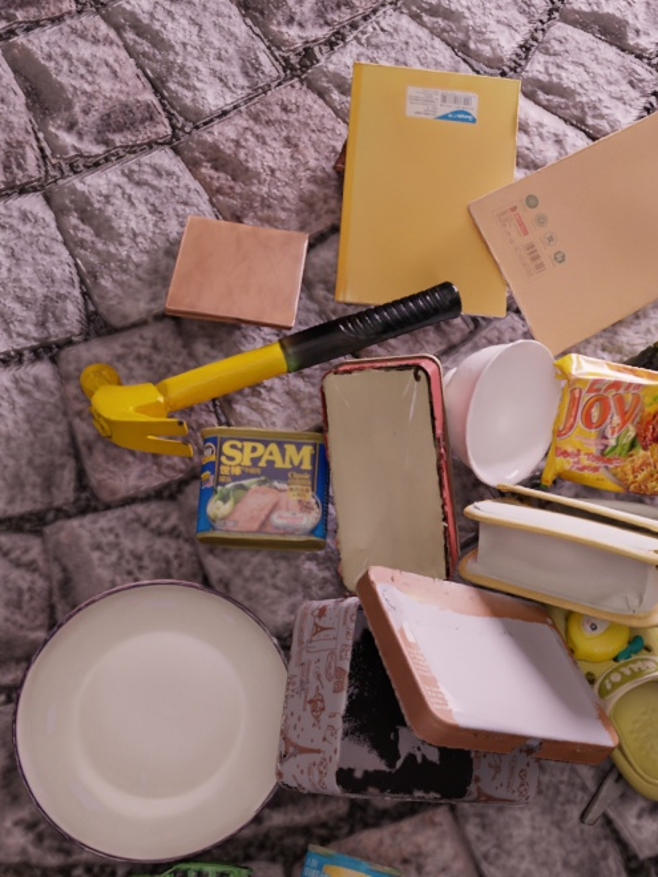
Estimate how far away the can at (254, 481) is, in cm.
92.4
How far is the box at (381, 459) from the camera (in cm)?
89.3
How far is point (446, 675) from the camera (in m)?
0.74
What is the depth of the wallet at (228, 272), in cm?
97.2
